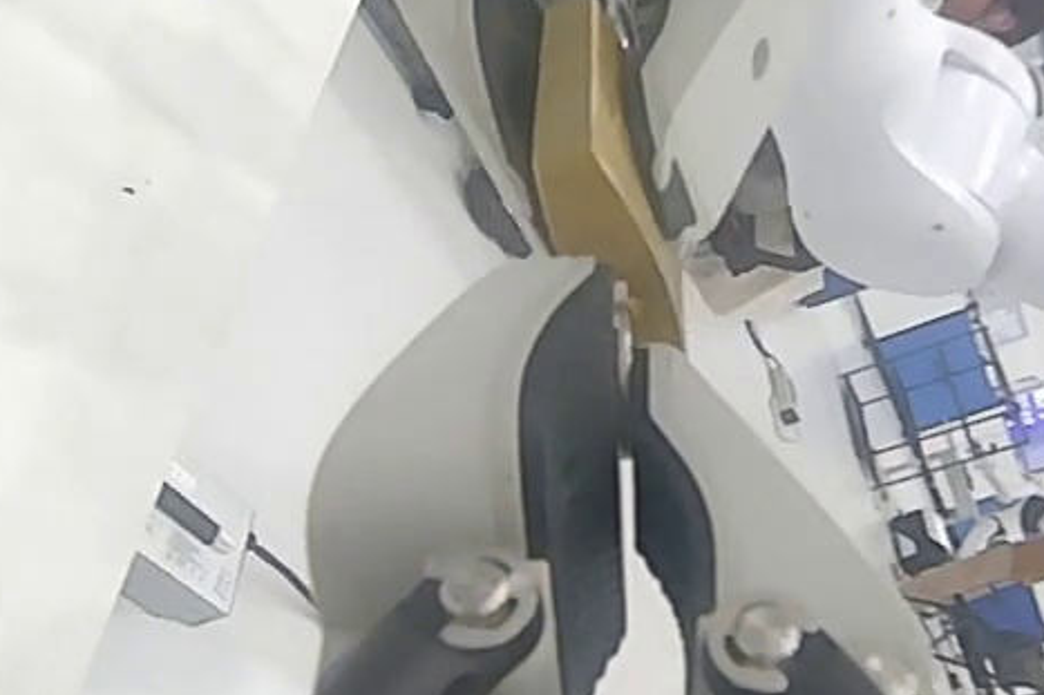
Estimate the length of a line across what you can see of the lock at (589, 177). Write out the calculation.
Actual size ~ 1.3 cm
Opposite edges: (532, 191), (639, 165)
Size in the image = sqrt((639 - 532)**2 + (191 - 165)**2) = 110 px
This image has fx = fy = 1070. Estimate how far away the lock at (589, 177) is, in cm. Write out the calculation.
Distance = focal length * actual size / size in the image = 1070 * 1.3 / 110 = 12.6 cm
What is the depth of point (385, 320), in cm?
183.7
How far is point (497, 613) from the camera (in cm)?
9.1
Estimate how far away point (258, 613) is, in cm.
124.1
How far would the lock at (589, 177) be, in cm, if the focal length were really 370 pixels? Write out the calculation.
Distance = focal length * actual size / size in the image = 370 * 1.3 / 110 = 4.4 cm
